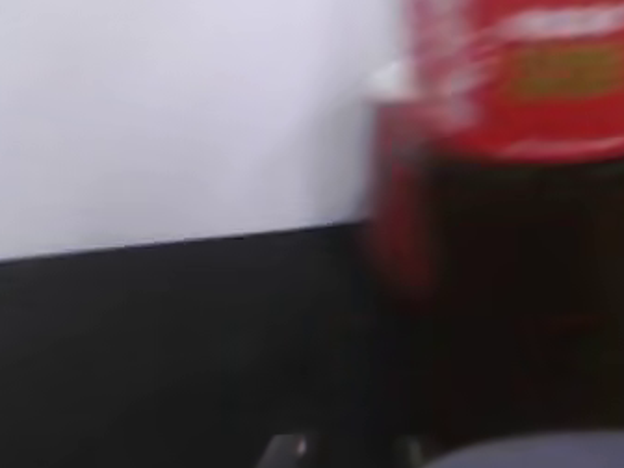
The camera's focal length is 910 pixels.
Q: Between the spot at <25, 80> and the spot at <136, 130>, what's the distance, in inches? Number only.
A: 1.8
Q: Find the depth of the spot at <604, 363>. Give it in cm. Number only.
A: 19.6
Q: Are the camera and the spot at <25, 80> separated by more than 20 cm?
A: yes
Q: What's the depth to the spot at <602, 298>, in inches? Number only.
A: 7.4
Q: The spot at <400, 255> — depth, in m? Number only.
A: 0.331
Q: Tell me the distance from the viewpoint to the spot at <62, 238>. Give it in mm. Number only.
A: 398
